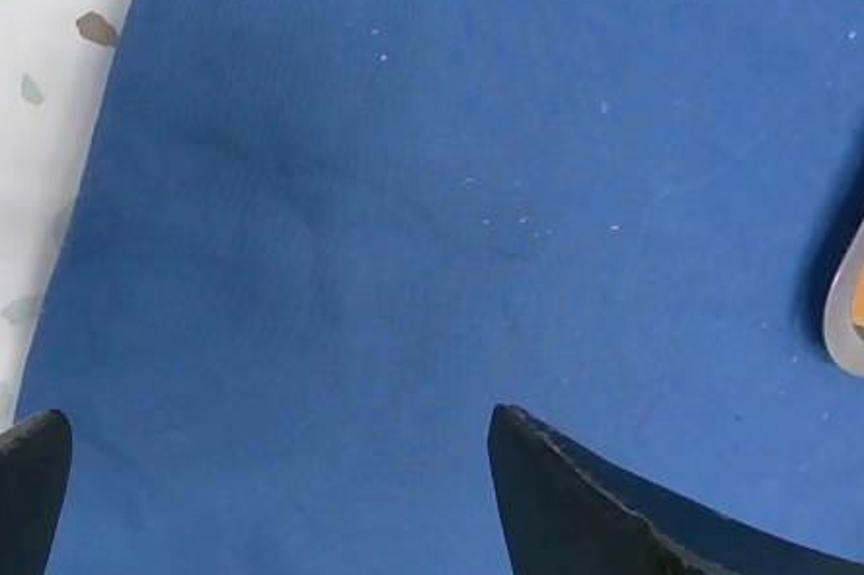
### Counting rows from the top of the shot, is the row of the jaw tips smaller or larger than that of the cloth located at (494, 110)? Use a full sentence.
The row number is larger for the jaw tips.

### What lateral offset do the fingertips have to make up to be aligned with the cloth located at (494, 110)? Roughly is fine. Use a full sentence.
Centering the tool tip on the cloth located at (494, 110) calls for a sideways translation of 6cm right.

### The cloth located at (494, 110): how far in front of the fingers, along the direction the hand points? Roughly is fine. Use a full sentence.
Only counting the approach direction, the cloth located at (494, 110) is forward of the fingertip plane by 9cm.

